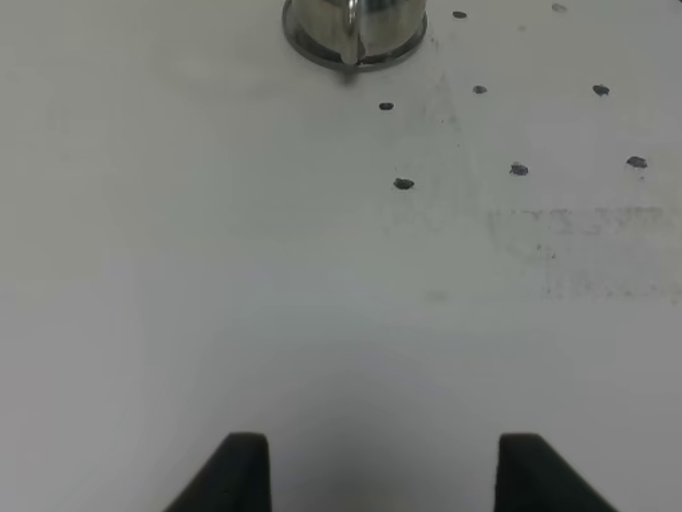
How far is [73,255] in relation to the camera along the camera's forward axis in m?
0.428

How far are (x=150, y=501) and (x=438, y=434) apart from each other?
0.128 meters

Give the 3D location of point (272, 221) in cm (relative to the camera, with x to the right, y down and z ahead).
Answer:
(-3.8, -1.9, 44.8)

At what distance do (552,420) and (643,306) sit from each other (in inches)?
3.42

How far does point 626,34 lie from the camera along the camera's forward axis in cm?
57.1

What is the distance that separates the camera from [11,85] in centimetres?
51.5

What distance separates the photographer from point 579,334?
1.329ft

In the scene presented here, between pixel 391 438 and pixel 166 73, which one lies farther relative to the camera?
pixel 166 73

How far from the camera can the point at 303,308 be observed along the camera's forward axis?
411 mm

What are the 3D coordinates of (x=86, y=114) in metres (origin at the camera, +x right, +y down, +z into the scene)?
(-0.154, -0.086, 0.499)

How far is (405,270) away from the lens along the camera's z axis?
429 mm

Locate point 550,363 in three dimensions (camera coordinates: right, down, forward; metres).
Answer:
(0.101, 0.052, 0.394)

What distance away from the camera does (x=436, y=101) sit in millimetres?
521

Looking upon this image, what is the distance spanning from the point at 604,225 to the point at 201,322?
226mm

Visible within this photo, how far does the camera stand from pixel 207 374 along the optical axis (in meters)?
0.385

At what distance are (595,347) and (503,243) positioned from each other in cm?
7.6

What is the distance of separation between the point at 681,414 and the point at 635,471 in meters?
0.039

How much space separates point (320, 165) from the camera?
0.478 metres

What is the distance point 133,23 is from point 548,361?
1.186 ft

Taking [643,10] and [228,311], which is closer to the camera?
[228,311]
